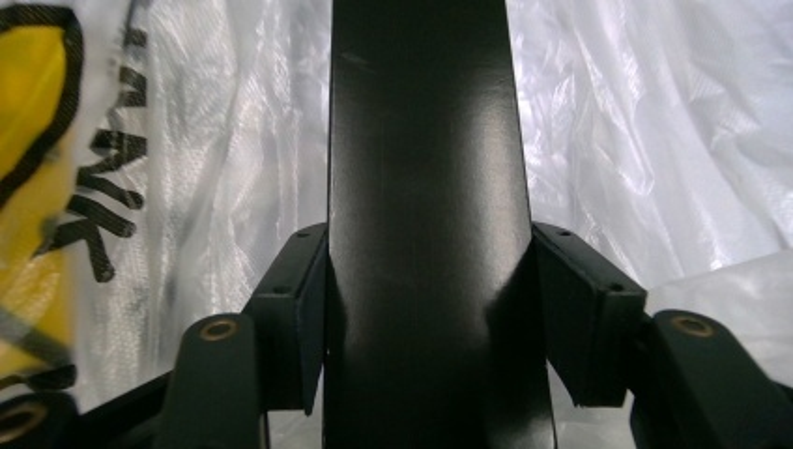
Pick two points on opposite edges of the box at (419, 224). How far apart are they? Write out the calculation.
True span ≈ 4.1 cm
Edges: (330, 224), (530, 224)
Apparent span = 530 - 330 = 200 px
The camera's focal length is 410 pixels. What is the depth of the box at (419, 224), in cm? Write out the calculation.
Depth = focal length × true span / apparent span = 410 × 4.1 / 200 = 8.4 cm
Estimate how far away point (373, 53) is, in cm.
9.1
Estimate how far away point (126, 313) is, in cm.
12.3
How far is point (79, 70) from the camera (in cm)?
12.4
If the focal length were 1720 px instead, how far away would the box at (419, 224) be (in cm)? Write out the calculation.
Depth = focal length × true span / apparent span = 1720 × 4.1 / 200 = 35.3 cm
